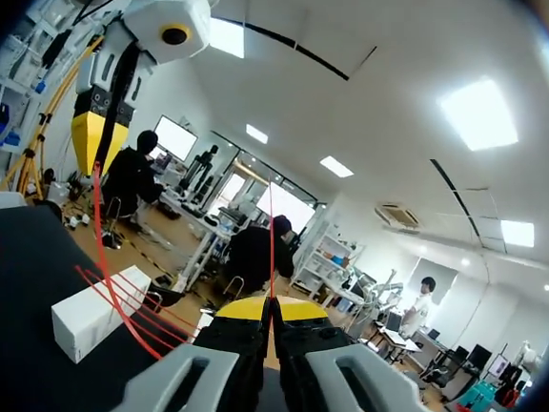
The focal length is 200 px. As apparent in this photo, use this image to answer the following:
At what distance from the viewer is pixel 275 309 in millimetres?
91

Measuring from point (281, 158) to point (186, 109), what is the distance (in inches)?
109.96

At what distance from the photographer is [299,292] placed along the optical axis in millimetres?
4173

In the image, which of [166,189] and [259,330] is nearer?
[259,330]

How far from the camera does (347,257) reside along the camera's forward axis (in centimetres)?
463.7

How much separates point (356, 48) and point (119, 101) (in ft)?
5.756

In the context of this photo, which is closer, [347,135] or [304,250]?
[347,135]

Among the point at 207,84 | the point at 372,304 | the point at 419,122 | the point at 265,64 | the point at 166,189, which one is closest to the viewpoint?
the point at 419,122

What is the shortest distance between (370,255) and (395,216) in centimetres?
146.0

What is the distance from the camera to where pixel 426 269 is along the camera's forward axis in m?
4.274

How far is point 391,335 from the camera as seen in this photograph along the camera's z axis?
1.567 m

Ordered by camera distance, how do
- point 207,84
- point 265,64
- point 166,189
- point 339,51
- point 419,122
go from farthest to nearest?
1. point 207,84
2. point 265,64
3. point 166,189
4. point 419,122
5. point 339,51

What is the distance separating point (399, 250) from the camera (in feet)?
15.816

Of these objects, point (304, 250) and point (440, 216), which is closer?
point (440, 216)

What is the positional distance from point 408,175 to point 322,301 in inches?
123.78

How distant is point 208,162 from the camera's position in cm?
394.7

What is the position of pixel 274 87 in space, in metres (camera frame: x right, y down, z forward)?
(0.011, -1.639, 2.431)

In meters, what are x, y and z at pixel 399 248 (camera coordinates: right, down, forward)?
(3.563, 1.186, 4.816)

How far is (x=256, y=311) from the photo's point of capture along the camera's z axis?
0.265ft

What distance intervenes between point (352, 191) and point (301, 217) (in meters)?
2.573

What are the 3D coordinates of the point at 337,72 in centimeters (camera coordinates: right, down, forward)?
(61.3, -128.2, 155.8)

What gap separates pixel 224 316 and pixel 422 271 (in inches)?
248.72

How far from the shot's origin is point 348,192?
4.513m
